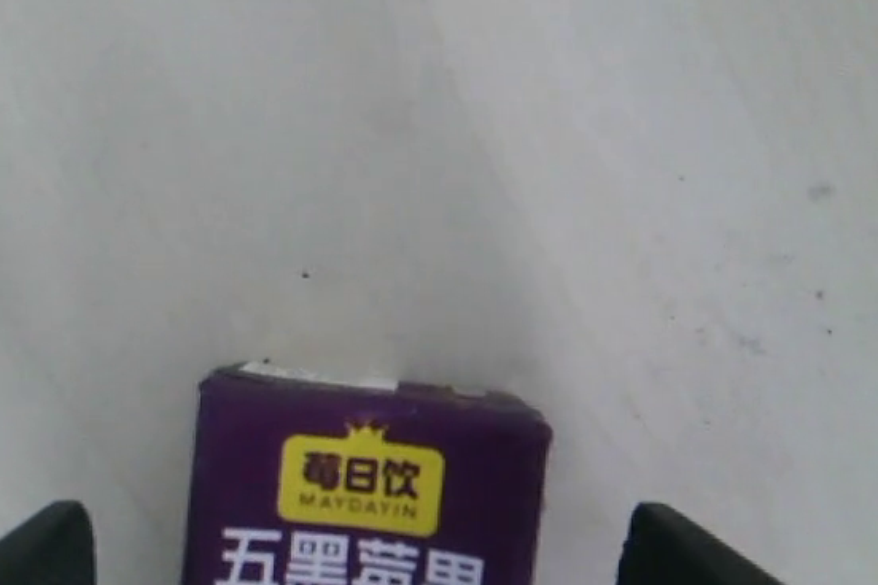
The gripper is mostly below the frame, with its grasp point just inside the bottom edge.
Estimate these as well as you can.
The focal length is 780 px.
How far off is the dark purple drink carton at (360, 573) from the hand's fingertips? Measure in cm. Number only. 1.2
